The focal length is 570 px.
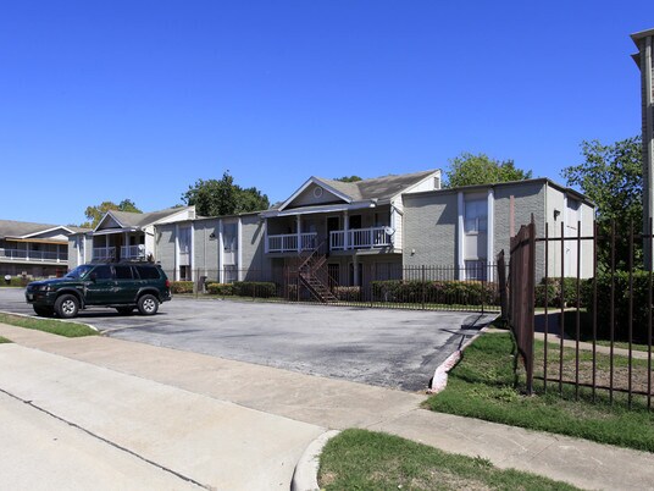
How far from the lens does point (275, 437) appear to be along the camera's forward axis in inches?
230

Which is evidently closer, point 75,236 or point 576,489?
point 576,489

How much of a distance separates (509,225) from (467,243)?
2.52m

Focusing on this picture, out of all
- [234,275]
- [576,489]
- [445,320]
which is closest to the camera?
[576,489]

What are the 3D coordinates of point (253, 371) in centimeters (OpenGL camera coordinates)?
(-120, -205, -916)

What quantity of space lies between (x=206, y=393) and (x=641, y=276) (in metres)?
8.93

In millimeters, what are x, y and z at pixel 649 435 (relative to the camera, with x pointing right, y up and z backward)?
(3072, -1807, -5448)

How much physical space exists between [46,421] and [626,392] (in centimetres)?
683

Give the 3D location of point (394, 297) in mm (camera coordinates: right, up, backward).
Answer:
(3460, -2650, -28995)

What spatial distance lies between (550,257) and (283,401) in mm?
22758

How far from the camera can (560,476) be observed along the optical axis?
464 cm

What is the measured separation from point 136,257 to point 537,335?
43.4 meters

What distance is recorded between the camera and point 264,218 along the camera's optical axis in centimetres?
3842

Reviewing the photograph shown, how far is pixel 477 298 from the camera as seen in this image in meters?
25.9

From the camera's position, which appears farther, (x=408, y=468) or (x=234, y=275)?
(x=234, y=275)

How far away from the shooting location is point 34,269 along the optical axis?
72.5 meters

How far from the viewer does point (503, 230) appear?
90.4 ft

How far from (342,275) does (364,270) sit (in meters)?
1.68

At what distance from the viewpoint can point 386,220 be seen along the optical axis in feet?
109

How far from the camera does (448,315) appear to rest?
19.2 m

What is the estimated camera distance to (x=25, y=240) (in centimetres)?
6941

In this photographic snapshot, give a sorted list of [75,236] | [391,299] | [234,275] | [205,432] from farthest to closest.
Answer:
[75,236]
[234,275]
[391,299]
[205,432]

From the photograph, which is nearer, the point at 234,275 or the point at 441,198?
the point at 441,198
